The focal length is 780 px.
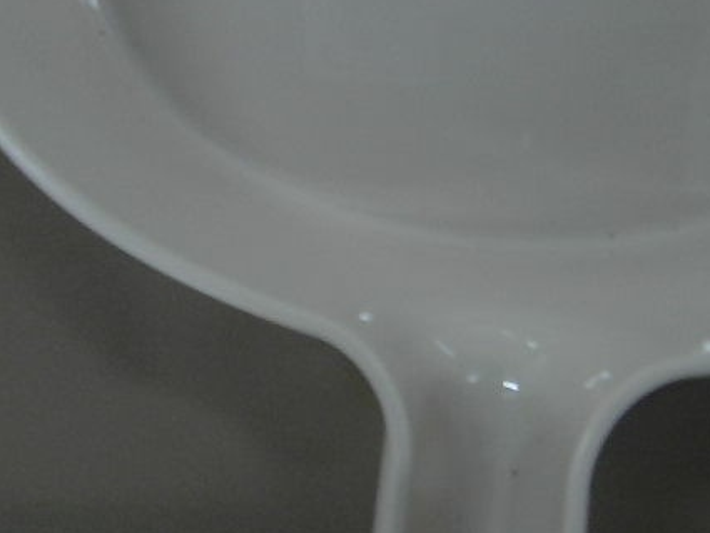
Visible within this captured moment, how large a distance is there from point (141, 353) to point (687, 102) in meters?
0.135

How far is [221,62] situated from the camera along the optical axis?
17.4 cm

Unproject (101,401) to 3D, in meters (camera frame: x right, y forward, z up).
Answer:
(-0.061, 0.186, -0.033)

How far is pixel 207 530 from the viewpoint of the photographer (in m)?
0.189

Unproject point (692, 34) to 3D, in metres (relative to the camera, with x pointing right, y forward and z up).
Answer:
(0.072, 0.166, 0.049)

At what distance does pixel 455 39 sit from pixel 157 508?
131 mm

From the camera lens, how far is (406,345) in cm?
15.6

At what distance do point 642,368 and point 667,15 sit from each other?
78mm

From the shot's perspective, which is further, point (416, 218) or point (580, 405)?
point (416, 218)

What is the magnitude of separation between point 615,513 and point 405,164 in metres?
0.095

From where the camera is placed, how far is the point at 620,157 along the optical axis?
0.171 meters

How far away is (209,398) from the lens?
0.604 ft

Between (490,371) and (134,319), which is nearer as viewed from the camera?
(490,371)

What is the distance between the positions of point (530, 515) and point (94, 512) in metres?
0.107

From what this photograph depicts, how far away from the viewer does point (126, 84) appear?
0.559 feet

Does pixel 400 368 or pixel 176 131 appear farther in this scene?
pixel 176 131

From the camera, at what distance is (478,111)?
17.1cm

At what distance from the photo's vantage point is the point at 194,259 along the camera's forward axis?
5.12 inches

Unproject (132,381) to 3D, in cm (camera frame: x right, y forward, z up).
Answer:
(-5.3, 18.5, -2.8)

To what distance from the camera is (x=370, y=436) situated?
0.600 ft

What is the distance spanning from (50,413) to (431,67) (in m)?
0.122
